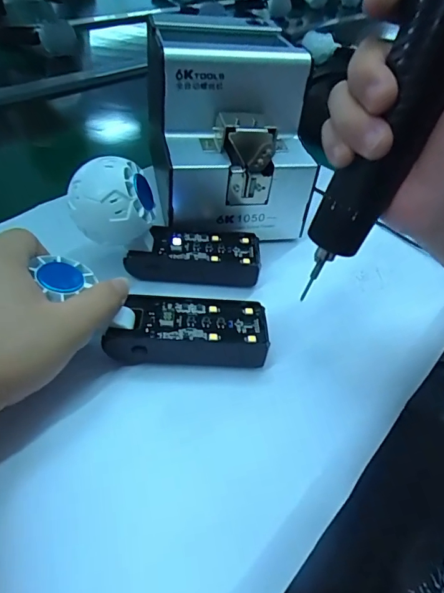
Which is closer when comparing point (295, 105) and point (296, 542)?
point (296, 542)

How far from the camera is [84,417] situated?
0.263 m

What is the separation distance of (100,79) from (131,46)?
0.607m

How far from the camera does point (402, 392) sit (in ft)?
0.984

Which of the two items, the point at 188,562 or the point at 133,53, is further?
the point at 133,53

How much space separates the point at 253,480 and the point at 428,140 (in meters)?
0.209

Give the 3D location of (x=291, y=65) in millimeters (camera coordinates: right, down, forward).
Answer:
(57, -187, 349)

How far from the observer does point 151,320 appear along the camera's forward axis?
289mm

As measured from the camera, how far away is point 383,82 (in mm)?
202

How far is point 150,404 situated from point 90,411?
3.7 centimetres

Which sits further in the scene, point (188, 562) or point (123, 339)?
point (123, 339)

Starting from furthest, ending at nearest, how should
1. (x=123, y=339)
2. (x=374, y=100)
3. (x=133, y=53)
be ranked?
(x=133, y=53) → (x=123, y=339) → (x=374, y=100)

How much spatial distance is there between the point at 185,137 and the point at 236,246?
0.342ft

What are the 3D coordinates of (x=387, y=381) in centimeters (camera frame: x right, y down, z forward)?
(11.5, 5.9, 29.8)

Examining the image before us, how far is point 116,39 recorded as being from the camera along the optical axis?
3.954 feet

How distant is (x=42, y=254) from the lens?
0.909 ft

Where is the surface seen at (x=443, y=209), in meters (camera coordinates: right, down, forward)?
(0.116, -0.045, 0.224)

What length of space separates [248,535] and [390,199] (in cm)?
19.9

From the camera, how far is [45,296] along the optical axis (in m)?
0.248

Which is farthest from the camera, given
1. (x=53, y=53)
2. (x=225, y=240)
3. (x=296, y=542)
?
(x=53, y=53)

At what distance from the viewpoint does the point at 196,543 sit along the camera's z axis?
0.223m

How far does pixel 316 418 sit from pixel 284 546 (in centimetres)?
7.6

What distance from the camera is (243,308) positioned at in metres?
0.305
